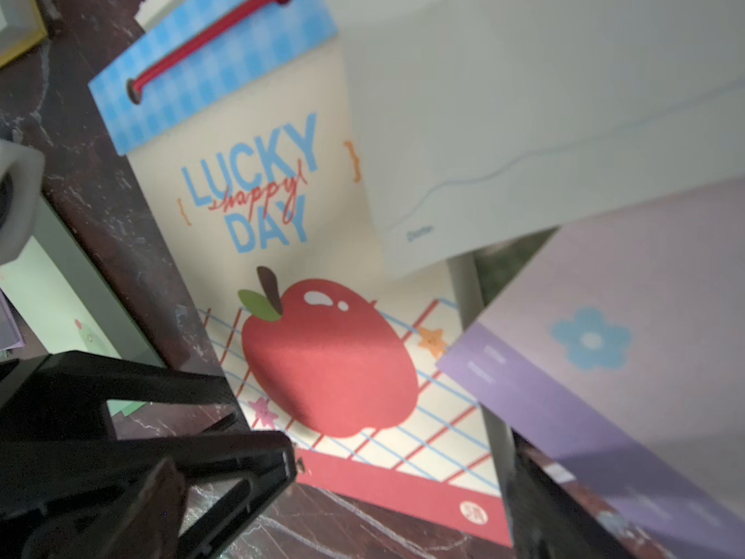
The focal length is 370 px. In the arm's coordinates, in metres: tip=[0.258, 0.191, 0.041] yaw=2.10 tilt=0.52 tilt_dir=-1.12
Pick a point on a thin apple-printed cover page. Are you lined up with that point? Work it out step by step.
Thin apple-printed cover page: pixel (333, 339)
Going straight down, the gripper lands at: (373, 423)
Offset right in the image ≈ -0.013 m
Offset up in the image ≈ 0.024 m
Image right, in the arm's axes = (cos(yaw), sin(yaw)) = (cos(2.10), sin(2.10)) = (-0.505, 0.863)
Image up, in the arm's axes = (-sin(yaw), cos(yaw)) = (-0.863, -0.505)
Move = offset right * image right + offset up * image up = -0.013 * (-0.505, 0.863) + 0.024 * (-0.863, -0.505) = (-0.014, -0.023) m
New position = tip + move = (0.258, 0.191) + (-0.014, -0.023) = (0.244, 0.168) m
Length of the move = sqrt((-0.014)^2 + (-0.023)^2) = 0.027 m
Lined up (within 0.02 m)? 0.027 >= 0.02, so no
